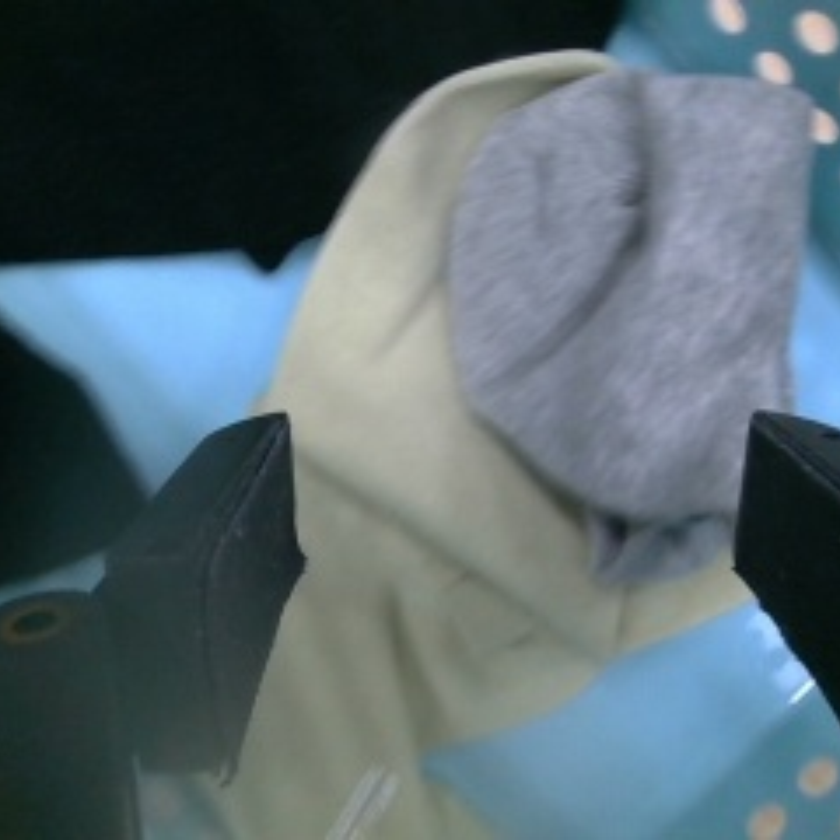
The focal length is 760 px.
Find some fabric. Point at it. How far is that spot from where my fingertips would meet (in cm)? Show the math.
Where the fingertips would meet: pixel (510, 463), depth ≈ 11.2 cm
Fabric: pixel (628, 236), depth ≈ 15.1 cm
Ahead = object depth − fingertip depth = 15.1 − 11.2 = 3.9 cm
Right of the fingertips ≈ 2.7 cm
Down from the fingertips ≈ -4.3 cm
Total distance = √(ahead² + right² + down²) = √(3.9² + 2.7² + (-4.3)²) = 6.4 cm
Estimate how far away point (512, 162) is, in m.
0.161
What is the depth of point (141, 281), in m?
0.169
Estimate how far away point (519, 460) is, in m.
0.163
